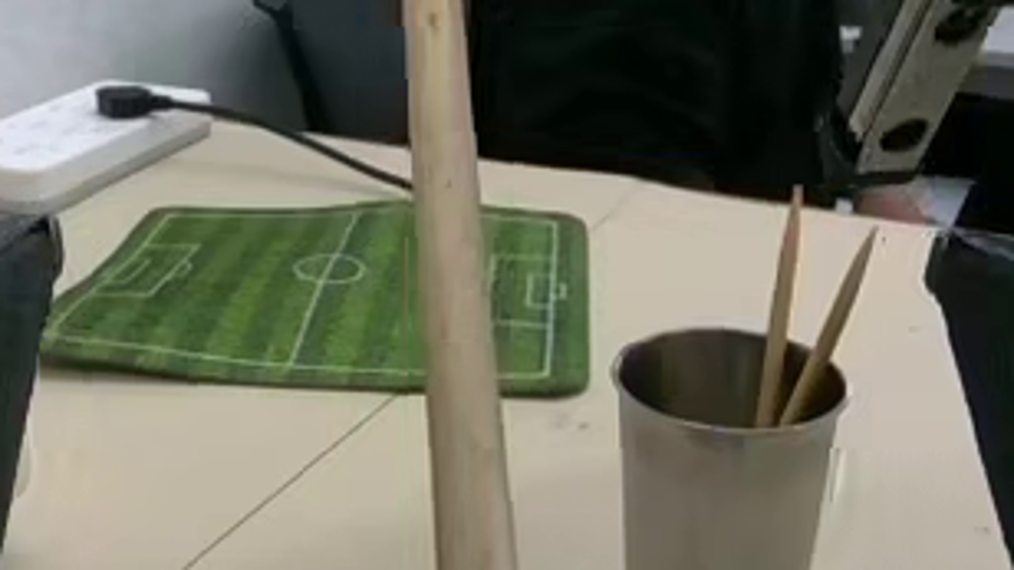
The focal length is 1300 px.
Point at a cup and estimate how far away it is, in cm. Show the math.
Position in the image: (732, 505)
Endpoints: (622, 512), (823, 503)
Span in pixels = √((823 - 622)² + (512 - 503)²) = 201 px
True span ≈ 5.3 cm
Distance = focal length × true span / span in pixels = 1300 × 5.3 / 201 = 34.3 cm
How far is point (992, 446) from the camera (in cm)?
9.5
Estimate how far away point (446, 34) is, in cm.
10.1
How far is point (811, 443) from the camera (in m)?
0.328
